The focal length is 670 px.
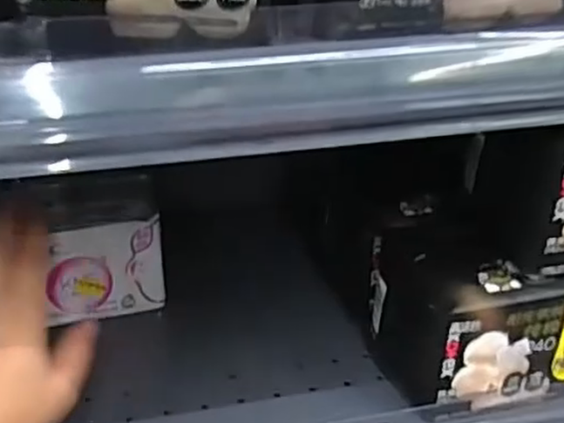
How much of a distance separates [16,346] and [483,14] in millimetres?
272

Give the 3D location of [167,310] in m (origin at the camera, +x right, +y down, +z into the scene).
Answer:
(-0.096, 0.083, 0.542)

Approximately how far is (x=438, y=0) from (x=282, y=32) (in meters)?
0.067

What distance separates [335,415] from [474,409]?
8.8cm

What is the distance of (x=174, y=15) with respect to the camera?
26.8 cm

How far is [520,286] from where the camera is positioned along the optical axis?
0.406 meters

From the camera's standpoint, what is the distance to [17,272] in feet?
1.178

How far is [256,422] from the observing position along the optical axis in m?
0.422

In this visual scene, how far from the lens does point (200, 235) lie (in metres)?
0.572

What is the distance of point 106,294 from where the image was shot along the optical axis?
0.501 m

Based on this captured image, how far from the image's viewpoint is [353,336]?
507mm

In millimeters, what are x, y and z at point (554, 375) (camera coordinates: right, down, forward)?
(172, 106, 441)

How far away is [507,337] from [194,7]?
26.7cm

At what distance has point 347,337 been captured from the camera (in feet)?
1.659

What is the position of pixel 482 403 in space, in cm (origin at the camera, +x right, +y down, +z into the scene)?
(12.5, 12.3, 43.2)

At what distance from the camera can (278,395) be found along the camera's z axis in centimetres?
44.6
